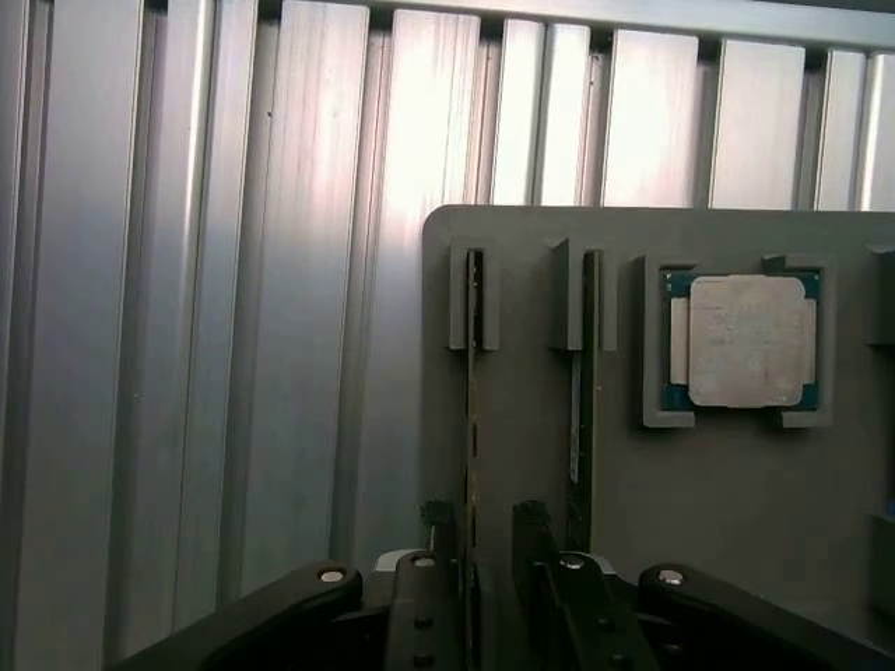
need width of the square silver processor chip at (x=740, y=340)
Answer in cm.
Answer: 4.2 centimeters
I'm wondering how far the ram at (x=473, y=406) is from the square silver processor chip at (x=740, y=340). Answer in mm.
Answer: 90 millimeters
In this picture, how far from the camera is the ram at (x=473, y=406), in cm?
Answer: 17.8 centimeters
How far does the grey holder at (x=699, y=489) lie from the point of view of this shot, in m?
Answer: 0.193 meters
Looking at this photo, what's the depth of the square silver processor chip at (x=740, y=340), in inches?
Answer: 7.0 inches
